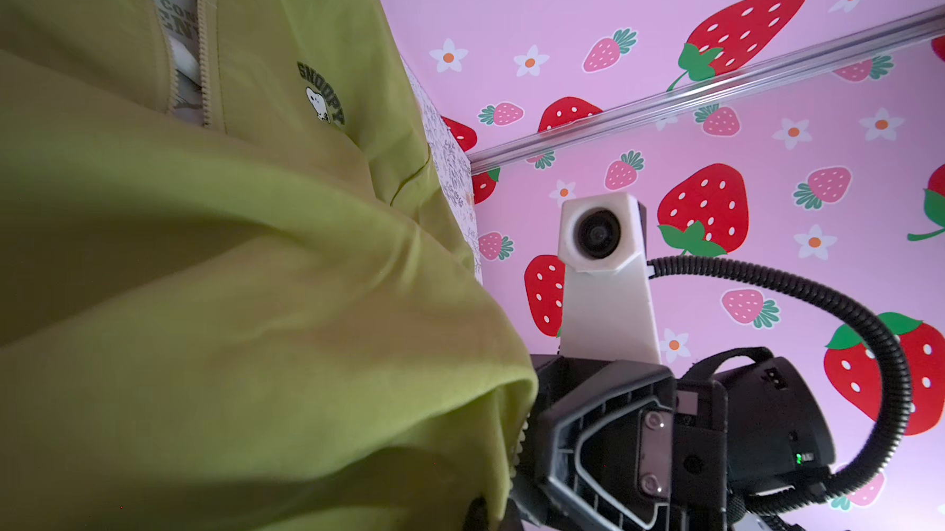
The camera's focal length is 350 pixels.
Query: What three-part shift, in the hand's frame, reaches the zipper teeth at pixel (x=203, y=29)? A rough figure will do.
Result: 17 centimeters left / 13 centimeters up / 20 centimeters forward
